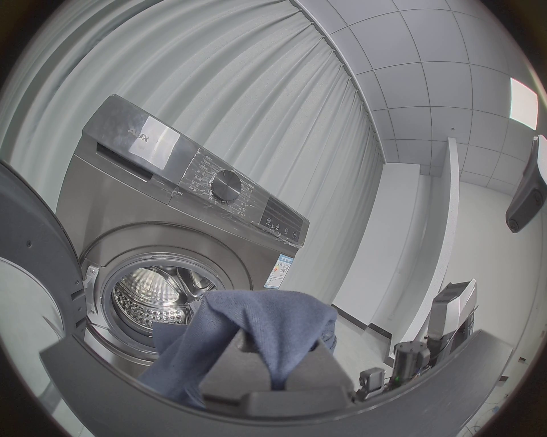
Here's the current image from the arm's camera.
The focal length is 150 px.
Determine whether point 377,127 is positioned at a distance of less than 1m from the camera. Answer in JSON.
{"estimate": false}
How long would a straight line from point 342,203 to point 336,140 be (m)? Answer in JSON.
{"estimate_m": 0.67}
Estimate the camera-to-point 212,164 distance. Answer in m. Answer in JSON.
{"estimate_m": 0.26}
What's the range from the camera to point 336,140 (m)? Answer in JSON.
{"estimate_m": 1.31}
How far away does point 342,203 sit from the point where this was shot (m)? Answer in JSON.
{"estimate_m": 1.55}
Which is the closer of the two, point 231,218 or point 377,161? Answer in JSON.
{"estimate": "point 231,218"}
